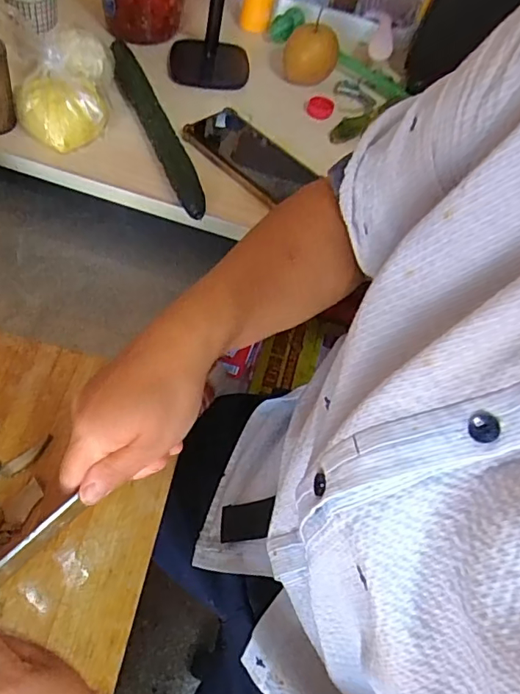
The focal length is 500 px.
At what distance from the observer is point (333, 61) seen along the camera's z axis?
0.72 m

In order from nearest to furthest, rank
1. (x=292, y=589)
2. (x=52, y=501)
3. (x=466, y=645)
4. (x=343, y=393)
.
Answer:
1. (x=466, y=645)
2. (x=343, y=393)
3. (x=292, y=589)
4. (x=52, y=501)

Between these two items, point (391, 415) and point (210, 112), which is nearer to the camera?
point (391, 415)

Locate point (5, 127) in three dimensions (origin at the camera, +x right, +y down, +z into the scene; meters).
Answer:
(-0.296, -0.248, 0.547)

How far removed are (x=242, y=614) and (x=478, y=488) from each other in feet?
0.87

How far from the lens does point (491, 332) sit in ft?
0.71

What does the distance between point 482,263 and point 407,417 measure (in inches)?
2.82

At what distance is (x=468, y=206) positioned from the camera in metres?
0.23

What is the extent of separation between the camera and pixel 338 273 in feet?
1.26

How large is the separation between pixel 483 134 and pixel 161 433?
0.21 m

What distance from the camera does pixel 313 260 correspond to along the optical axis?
0.36m

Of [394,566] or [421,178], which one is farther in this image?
[421,178]

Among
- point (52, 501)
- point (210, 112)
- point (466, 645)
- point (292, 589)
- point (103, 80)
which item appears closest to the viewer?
point (466, 645)

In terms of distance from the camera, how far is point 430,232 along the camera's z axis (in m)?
0.24

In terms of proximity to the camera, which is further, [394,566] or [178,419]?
[178,419]

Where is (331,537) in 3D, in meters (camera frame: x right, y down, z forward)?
(0.031, 0.093, 0.242)

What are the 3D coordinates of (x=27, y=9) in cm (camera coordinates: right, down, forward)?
(-28.6, -40.2, 59.2)

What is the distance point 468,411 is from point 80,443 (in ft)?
0.63

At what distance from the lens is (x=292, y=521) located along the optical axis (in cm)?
32.5

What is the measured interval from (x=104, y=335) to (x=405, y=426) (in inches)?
13.68

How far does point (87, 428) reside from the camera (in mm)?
263

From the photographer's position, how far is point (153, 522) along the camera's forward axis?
381mm

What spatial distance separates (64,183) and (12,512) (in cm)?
37.0
